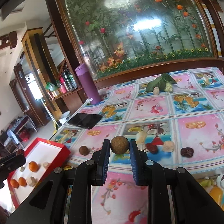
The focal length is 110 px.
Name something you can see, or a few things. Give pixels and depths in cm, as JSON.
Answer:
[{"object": "pale chunk", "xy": [168, 146], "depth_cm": 16.7}, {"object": "round brown longan", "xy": [119, 145], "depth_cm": 11.4}]

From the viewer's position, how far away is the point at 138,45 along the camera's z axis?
1.085 meters

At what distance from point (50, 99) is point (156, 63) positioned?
212.0 centimetres

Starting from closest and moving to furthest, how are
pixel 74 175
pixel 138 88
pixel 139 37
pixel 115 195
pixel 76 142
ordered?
pixel 74 175 → pixel 115 195 → pixel 76 142 → pixel 138 88 → pixel 139 37

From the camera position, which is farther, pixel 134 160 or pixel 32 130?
pixel 32 130

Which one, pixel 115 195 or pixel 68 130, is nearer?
pixel 115 195

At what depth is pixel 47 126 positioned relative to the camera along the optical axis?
305.0 centimetres

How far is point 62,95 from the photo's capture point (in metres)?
1.717

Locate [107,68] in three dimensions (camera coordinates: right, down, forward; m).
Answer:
(-0.068, -0.604, 1.369)

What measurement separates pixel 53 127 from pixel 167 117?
310.8cm

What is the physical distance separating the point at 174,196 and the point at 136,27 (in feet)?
4.687

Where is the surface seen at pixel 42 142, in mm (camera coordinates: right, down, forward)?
(-307, 130, 377)

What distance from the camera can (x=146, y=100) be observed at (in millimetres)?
377

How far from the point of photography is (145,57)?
114.4cm

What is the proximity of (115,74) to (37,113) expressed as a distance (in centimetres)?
322.2

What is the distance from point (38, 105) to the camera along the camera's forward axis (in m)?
3.104

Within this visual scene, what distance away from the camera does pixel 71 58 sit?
1.471m

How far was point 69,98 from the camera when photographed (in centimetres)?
164.8
